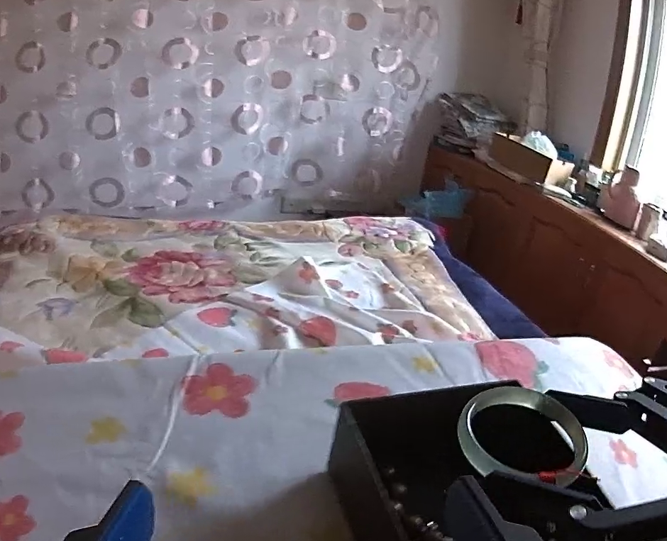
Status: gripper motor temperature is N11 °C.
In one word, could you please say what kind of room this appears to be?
Bedroom
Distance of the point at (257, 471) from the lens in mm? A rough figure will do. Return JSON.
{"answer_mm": 232}
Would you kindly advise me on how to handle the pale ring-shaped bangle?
Please grip it gently by its rim and avoid dropping or squeezing it, as it may be fragile.
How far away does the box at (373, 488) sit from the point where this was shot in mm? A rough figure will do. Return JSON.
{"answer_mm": 178}
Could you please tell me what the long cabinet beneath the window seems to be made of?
It seems to be made of reddish-brown wood.
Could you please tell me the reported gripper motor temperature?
N11 °C
